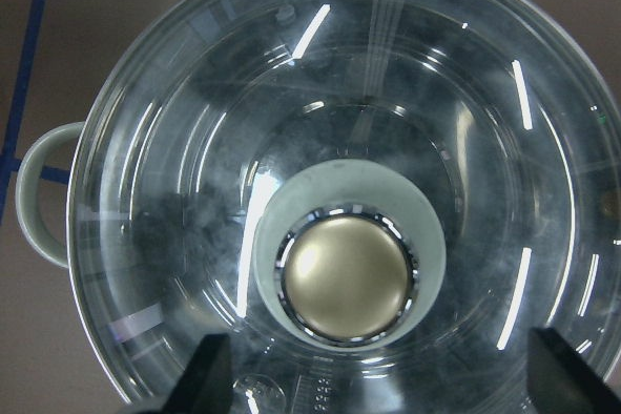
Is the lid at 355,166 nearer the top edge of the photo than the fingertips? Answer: yes
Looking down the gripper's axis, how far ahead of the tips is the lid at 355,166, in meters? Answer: 0.013 meters
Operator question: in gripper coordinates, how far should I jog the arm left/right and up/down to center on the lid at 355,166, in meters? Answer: left by 0.006 meters, up by 0.056 meters
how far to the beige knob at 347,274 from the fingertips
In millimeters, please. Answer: 29 millimeters
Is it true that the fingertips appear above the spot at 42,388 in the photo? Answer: yes
